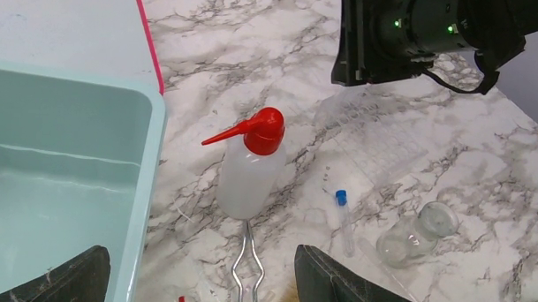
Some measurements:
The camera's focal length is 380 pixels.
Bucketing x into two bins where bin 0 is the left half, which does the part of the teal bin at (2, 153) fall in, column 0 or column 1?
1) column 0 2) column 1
1)
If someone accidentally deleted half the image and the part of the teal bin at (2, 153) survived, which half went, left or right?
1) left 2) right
2)
